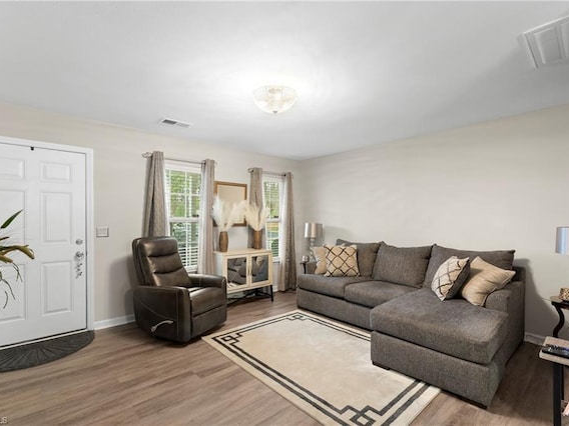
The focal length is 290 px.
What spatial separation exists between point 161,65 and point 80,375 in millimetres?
2625

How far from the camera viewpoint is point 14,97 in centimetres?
282

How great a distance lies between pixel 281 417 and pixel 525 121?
12.5 feet

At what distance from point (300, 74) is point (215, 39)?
2.39 ft

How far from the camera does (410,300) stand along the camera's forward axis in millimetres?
2910

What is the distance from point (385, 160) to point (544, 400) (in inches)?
129

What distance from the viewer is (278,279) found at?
5.46 metres

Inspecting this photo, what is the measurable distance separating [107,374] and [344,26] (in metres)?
3.20

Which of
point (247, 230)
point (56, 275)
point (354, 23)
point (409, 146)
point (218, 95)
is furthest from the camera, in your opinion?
point (247, 230)

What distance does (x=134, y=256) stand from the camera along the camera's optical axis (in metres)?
3.47

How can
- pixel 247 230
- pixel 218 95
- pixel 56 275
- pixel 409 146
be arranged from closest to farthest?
pixel 218 95
pixel 56 275
pixel 409 146
pixel 247 230

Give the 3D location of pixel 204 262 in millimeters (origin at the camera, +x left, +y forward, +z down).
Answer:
(1176, 4313, 730)

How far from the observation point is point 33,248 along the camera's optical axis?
314 cm

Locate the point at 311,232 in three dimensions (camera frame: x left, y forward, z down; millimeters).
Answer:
(-478, 5268, 351)

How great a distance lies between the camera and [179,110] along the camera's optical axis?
3138 millimetres

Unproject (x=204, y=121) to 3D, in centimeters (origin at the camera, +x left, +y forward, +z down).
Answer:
(95, 348, -109)

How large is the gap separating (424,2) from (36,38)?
2.38 metres

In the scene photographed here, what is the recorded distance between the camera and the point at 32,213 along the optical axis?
3120 millimetres

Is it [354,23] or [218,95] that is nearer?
[354,23]

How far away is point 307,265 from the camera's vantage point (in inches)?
180

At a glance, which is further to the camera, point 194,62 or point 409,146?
point 409,146

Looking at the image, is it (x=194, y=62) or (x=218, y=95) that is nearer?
(x=194, y=62)

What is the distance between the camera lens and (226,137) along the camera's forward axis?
13.7ft
